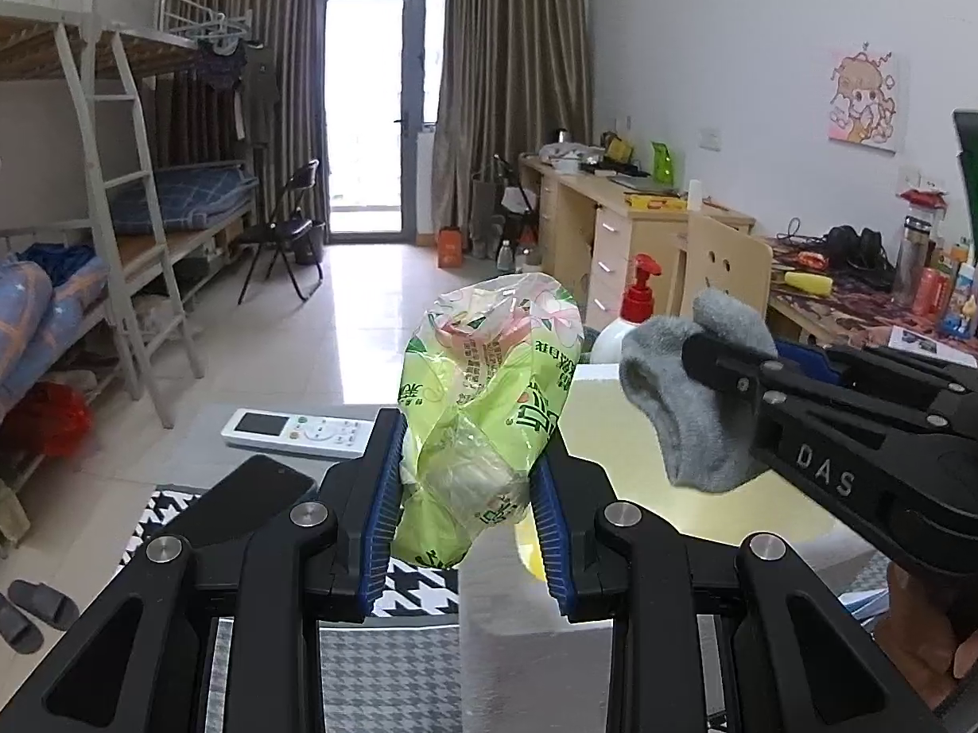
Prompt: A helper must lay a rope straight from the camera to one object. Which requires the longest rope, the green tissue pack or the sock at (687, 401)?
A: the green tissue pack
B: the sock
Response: B: the sock

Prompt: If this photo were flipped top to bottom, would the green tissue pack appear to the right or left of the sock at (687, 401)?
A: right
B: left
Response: B: left

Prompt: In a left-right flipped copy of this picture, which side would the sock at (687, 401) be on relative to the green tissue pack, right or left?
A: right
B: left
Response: B: left

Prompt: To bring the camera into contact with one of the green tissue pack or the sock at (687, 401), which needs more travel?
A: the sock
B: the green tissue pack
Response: A: the sock

